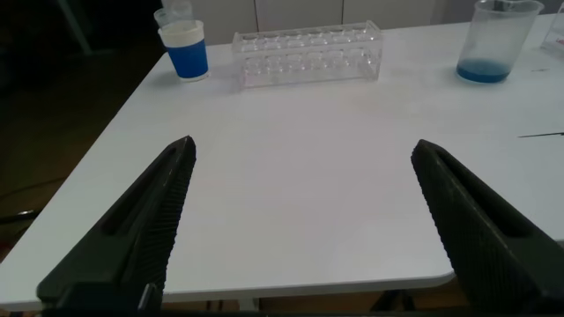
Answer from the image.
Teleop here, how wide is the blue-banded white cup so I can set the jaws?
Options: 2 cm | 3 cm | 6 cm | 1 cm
6 cm
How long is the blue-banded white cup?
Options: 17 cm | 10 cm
10 cm
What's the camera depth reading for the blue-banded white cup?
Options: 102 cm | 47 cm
47 cm
